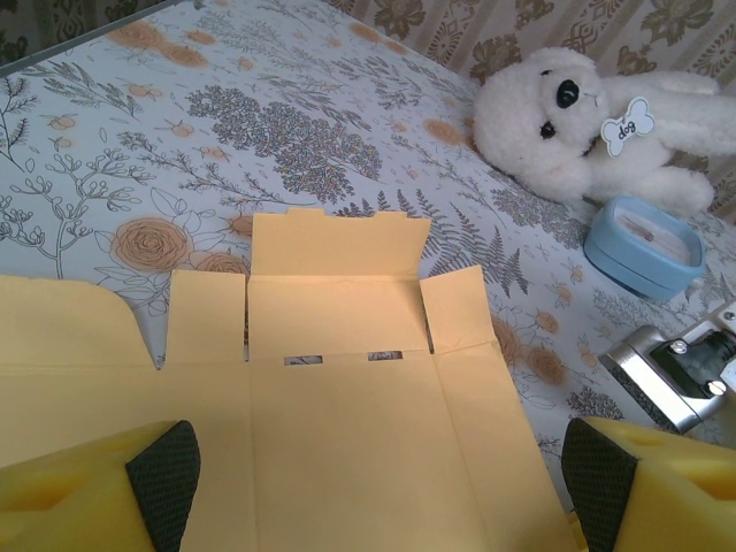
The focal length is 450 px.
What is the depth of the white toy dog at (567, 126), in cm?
40.9
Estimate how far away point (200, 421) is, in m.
0.20
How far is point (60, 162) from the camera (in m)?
0.26
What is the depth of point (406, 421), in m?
0.23
